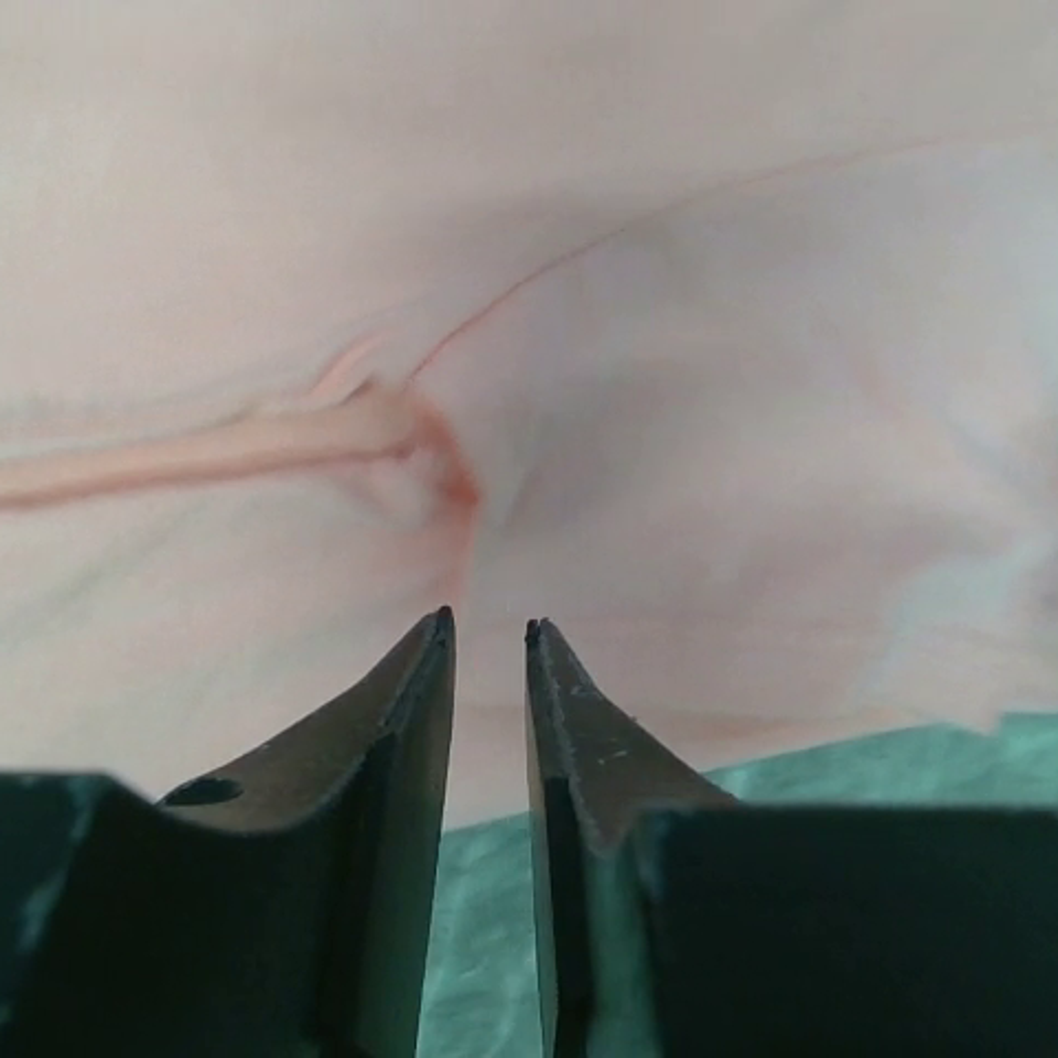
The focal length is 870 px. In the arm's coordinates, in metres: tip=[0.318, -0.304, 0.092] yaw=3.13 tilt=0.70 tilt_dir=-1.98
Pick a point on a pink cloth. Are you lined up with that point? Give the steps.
Pink cloth: at (759, 342)
Where the gripper would land if it went straight down: (409, 534)
Error right in the picture ≈ 0.094 m
Error up in the picture ≈ 0.048 m
Picture right, in the arm's axes = (cos(yaw), sin(yaw)) = (cos(3.13), sin(3.13)) = (-1.000, 0.012)
Picture up, in the arm's axes = (-sin(yaw), cos(yaw)) = (-0.012, -1.000)
Move = error right * picture right + error up * picture up = 0.094 * (-1.000, 0.012) + 0.048 * (-0.012, -1.000) = (-0.095, -0.047) m
New position = tip + move = (0.318, -0.304) + (-0.095, -0.047) = (0.223, -0.351) m
Distance to move = sqrt((-0.095)^2 + (-0.047)^2) = 0.106 m
Lined up (within 0.02 m)? 0.106 >= 0.02, so no
